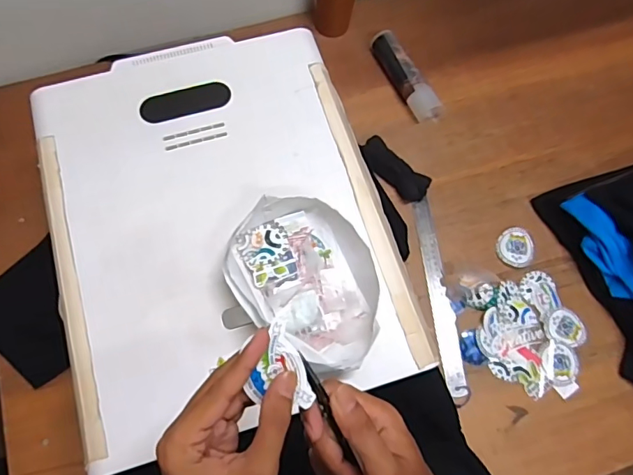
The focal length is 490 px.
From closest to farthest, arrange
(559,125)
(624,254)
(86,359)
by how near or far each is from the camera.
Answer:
(86,359) → (624,254) → (559,125)

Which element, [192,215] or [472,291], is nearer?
[192,215]

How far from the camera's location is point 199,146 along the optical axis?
63.3cm

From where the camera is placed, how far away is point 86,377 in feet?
1.752

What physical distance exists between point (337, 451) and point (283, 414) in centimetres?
5.9

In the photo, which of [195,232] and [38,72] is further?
[38,72]

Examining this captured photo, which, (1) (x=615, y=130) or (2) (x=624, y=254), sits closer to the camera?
(2) (x=624, y=254)

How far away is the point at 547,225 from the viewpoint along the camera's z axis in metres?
0.801

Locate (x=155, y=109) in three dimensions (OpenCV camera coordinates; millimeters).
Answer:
(-217, -172, 650)

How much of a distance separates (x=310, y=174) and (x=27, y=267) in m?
0.465

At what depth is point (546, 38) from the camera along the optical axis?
945 millimetres

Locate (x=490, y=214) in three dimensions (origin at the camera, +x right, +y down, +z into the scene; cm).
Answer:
(28.5, -3.8, 80.9)

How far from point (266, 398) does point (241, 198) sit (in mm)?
328

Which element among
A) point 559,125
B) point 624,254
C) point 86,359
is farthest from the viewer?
point 559,125

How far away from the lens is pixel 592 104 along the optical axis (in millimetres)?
912

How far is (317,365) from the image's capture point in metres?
0.499

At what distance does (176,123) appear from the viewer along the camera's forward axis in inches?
25.42

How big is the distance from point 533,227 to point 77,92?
2.351ft

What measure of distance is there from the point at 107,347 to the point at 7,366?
0.859ft

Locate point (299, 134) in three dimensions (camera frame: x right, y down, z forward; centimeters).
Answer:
(-2.4, -13.6, 64.6)

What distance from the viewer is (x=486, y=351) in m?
0.734

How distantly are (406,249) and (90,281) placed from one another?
0.461m

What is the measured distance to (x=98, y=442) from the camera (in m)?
0.514
